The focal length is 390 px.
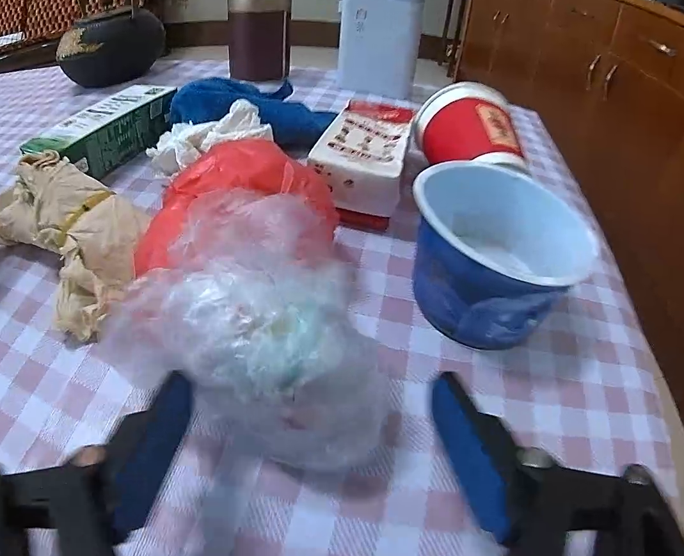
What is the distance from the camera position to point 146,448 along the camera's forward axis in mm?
74

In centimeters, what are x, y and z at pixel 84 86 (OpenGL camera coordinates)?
(-31.8, 24.1, -37.1)

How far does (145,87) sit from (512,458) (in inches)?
13.55

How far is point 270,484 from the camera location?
115mm

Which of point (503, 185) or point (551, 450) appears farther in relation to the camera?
point (503, 185)

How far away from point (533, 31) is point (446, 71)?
1040 millimetres

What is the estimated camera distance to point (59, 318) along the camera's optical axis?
14.1 centimetres

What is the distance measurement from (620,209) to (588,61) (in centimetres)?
48.4

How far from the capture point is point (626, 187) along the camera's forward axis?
85.2cm

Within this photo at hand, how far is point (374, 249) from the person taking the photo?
0.202 m

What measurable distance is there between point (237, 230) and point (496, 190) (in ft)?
0.438

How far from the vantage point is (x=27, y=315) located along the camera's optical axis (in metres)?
0.145

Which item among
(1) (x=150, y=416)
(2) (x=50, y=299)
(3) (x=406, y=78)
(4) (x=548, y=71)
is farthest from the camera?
(4) (x=548, y=71)

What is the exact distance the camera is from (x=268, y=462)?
0.394 ft

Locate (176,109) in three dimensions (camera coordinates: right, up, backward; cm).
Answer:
(-11.2, 11.7, -23.6)

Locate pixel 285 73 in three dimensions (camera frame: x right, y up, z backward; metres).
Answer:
(-0.059, 0.228, -0.393)

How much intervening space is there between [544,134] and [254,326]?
40.8 cm

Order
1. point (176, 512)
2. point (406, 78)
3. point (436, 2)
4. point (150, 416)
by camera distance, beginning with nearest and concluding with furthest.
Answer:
point (150, 416)
point (176, 512)
point (406, 78)
point (436, 2)

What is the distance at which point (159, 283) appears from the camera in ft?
0.340

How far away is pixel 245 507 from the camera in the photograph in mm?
107

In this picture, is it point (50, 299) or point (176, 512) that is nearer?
point (176, 512)

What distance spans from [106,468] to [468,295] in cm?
12.9

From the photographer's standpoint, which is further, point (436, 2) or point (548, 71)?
point (436, 2)
